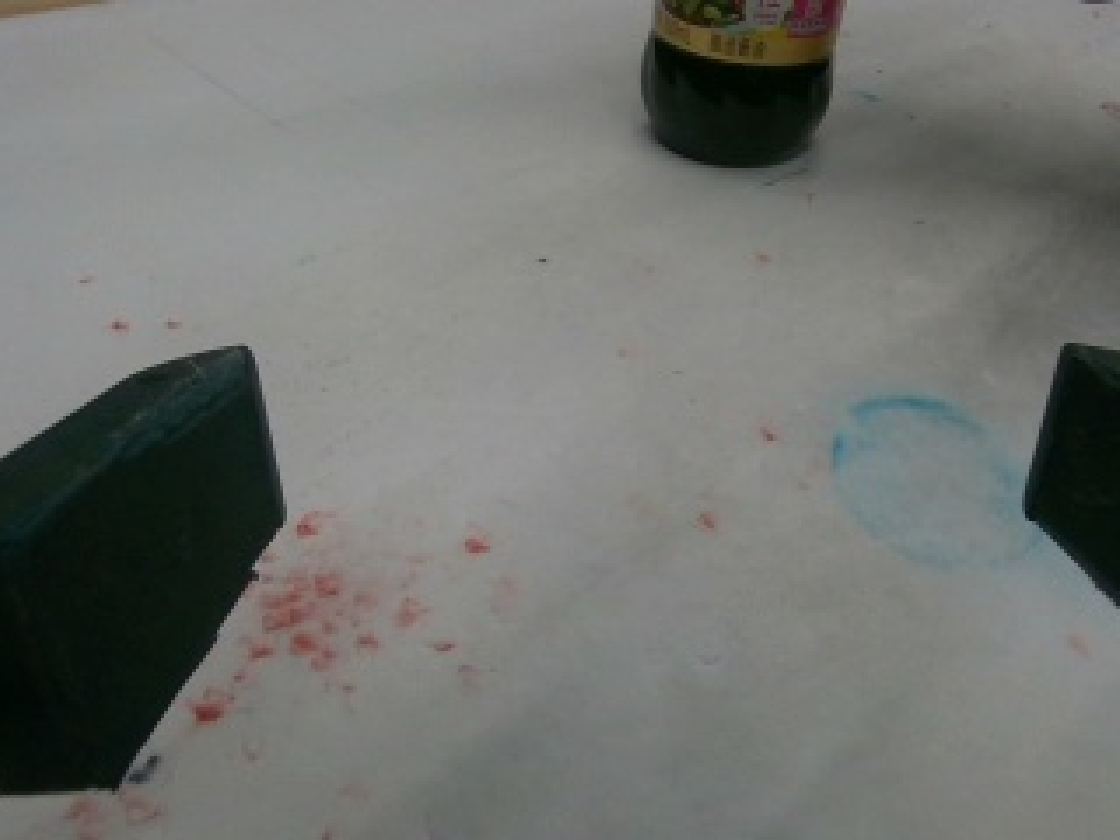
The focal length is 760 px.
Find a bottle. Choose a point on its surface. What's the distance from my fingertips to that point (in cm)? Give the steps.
Where the fingertips would meet: at (649, 387), depth ≈ 10.8 cm
Bottle: at (736, 61), depth ≈ 23.1 cm
Ahead = object depth − fingertip depth = 23.1 − 10.8 = 12.3 cm
Right of the fingertips ≈ 3.2 cm
Down from the fingertips ≈ -10.5 cm
Total distance = √(ahead² + right² + down²) = √(12.3² + 3.2² + (-10.5)²) = 16.5 cm
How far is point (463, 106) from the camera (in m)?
0.28
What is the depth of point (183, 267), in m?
0.20
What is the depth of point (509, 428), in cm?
16.9
